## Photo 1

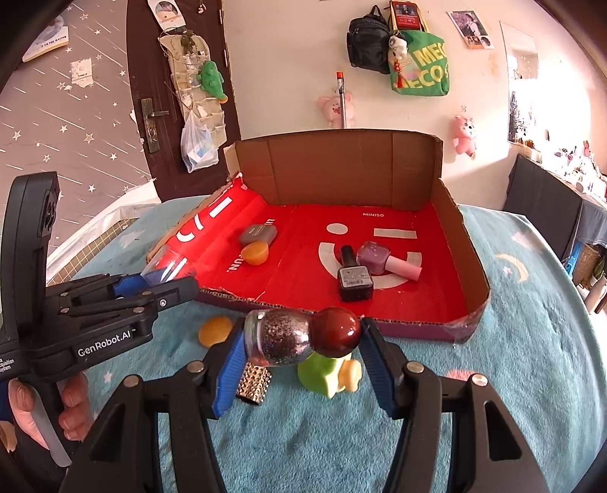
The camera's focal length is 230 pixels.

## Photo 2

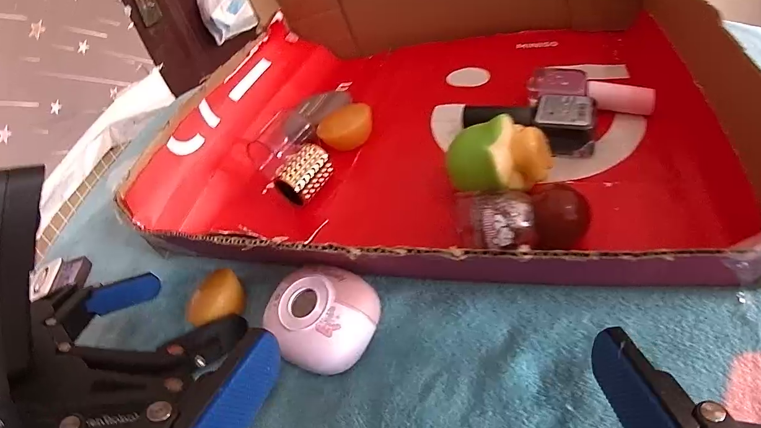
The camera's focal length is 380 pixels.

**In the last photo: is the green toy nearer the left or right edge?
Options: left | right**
right

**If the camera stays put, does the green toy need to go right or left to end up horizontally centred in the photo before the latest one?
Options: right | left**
right

